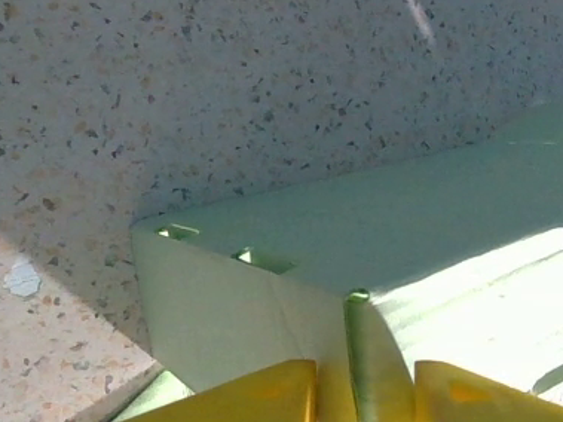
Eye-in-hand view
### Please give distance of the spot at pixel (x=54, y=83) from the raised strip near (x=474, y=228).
They're about 11.2 centimetres apart.

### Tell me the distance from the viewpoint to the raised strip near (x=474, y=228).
I'd estimate 11.3 centimetres.

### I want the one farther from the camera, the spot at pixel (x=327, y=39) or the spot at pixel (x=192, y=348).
The spot at pixel (x=327, y=39) is more distant.

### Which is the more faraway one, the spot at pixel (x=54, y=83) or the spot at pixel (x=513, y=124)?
Farther: the spot at pixel (x=513, y=124)

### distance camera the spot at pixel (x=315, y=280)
About 9.6 centimetres from the camera.

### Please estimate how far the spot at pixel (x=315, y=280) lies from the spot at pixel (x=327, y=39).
About 12.3 centimetres apart.

